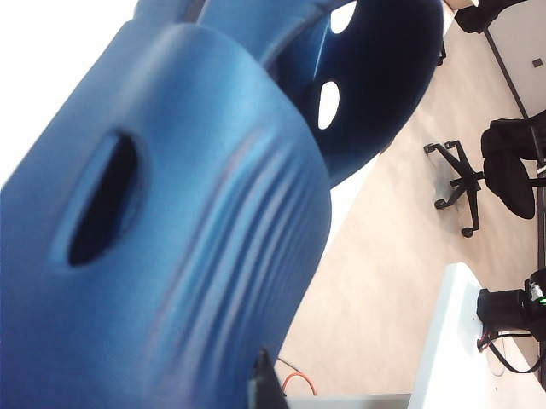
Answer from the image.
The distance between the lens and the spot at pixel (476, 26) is 2.77 metres.
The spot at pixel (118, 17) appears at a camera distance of 0.28 metres.
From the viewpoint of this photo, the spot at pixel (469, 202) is 2.83 metres away.
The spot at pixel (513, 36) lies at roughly 4.94 metres from the camera.
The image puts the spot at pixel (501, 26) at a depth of 4.93 metres.
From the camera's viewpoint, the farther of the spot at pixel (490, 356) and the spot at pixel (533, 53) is the spot at pixel (533, 53).
